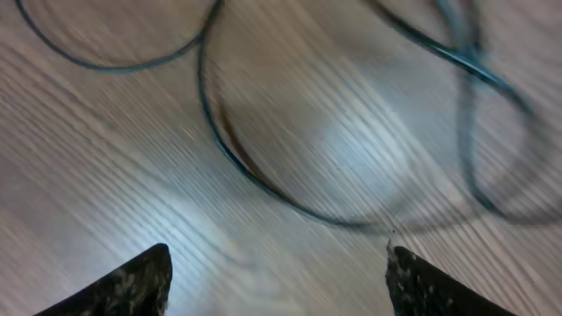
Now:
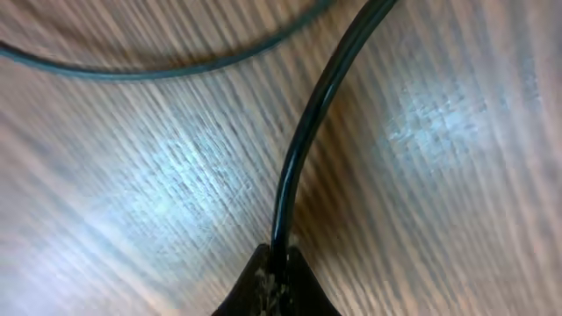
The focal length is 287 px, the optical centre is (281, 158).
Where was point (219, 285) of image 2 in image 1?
[198, 171]
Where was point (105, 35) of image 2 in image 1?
[129, 58]
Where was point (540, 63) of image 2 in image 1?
[289, 27]
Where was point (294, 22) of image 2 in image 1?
[199, 35]
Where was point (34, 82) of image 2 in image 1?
[100, 86]
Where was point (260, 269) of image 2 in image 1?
on the gripper
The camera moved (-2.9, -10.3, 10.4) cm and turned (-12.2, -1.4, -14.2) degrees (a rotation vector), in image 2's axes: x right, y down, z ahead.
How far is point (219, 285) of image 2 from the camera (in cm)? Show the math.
Same point in image 1: (198, 171)
Lens distortion: small
Without the rotation = (198, 171) rotated by (12.2, 1.4, 14.2) degrees = (211, 90)
Disparity in y = 90 - 285 = -195 px
Pixels from centre = 90 - 158 = -68 px
Depth = (focal length * move down - pixels from centre * move ahead) / disparity = (287 * (-10.3) - (-68) * 10.4) / (-195) = (-2956.1 - (-707.2)) / (-195) = -2248.9 / (-195) = 11.5 cm
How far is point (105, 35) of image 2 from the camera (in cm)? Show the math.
Same point in image 1: (129, 58)
Lens distortion: small
Without the rotation = (129, 58) rotated by (12.2, 1.4, 14.2) degrees = (160, -54)
Disparity in y = -54 - 35 = -89 px
Pixels from centre = -54 - 158 = -212 px
Depth = (focal length * move down - pixels from centre * move ahead) / disparity = (287 * (-10.3) - (-212) * 10.4) / (-89) = (-2956.1 - (-2204.8)) / (-89) = -751.3 / (-89) = 8.4 cm
